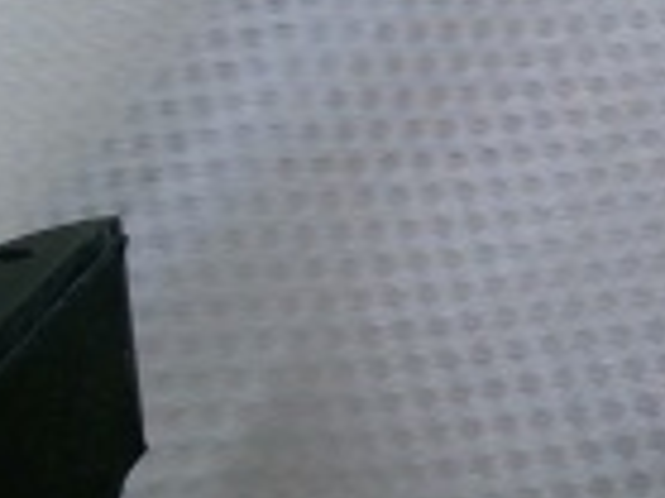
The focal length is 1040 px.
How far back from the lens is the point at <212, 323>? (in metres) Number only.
0.143

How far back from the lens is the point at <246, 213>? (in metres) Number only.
0.152

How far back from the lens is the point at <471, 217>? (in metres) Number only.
0.149

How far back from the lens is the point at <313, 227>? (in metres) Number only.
0.151

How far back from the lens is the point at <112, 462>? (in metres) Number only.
0.100

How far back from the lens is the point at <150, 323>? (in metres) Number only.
0.143

